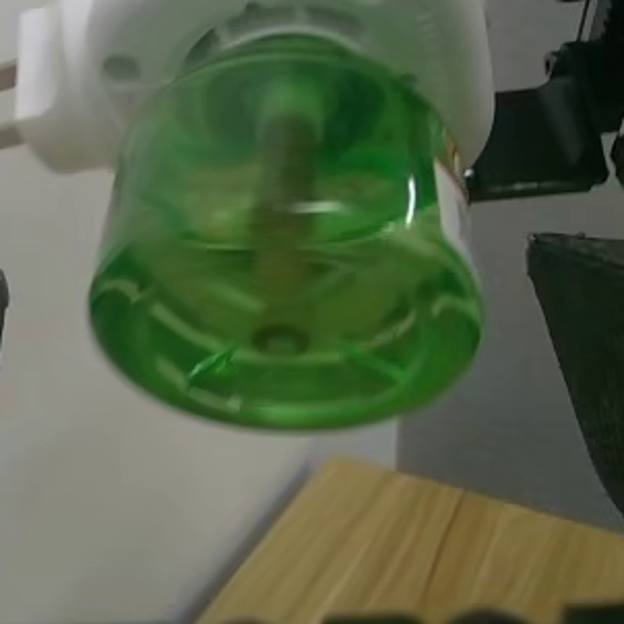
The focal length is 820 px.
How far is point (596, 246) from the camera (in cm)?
9.4
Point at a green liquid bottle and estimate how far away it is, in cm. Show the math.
Position in the image: (286, 279)
Edges: (242, 46), (305, 429)
Size in the image = sqrt((305 - 242)^2 + (429 - 46)^2) = 388 px
True size: about 4.6 cm
Distance = focal length * true size / size in the image = 820 * 4.6 / 388 = 9.7 cm
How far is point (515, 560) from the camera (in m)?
0.469
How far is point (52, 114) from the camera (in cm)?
11.3
